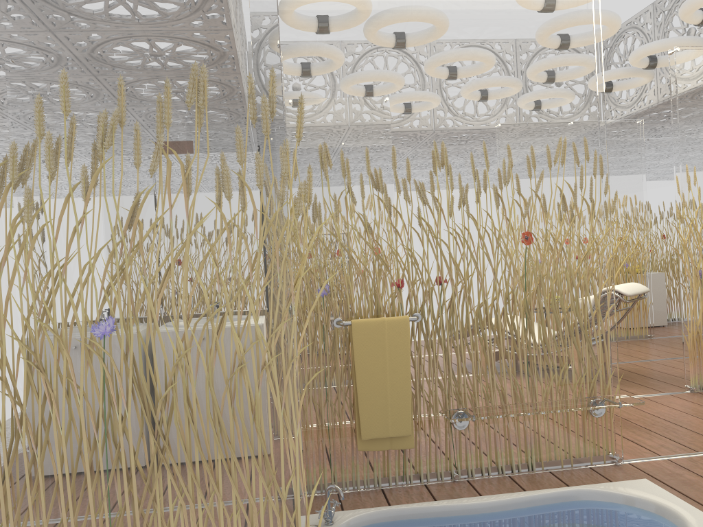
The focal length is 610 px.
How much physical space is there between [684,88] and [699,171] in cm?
63

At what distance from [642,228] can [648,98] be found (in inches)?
65.3

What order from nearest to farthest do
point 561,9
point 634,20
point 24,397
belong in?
point 24,397
point 561,9
point 634,20

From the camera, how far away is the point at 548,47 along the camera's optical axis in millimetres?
3121

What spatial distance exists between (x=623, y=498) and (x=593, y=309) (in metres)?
0.92

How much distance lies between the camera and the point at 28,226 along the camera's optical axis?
1.63 m

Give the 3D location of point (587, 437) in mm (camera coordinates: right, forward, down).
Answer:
(1221, 3152, 901)

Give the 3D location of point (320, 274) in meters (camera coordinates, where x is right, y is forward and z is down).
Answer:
(-0.15, 2.98, 0.06)

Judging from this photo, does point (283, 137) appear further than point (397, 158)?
No

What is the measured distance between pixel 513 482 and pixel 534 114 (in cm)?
186

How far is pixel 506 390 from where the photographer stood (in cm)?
310

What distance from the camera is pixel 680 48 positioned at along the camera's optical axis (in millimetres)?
4561

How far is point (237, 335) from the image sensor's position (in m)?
1.70

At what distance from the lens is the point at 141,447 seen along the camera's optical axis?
1666mm

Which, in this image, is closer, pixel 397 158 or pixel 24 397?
pixel 24 397

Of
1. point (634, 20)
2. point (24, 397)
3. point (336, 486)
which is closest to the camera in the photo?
point (24, 397)

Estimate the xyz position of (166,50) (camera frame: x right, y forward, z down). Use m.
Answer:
(-0.51, 1.67, -0.59)

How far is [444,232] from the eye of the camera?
10.0ft

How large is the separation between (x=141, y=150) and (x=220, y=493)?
0.97 metres

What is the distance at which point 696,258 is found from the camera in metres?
4.58

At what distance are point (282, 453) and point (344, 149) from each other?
1690mm

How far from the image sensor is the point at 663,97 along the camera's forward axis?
284 inches

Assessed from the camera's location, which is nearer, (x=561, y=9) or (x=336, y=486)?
(x=336, y=486)
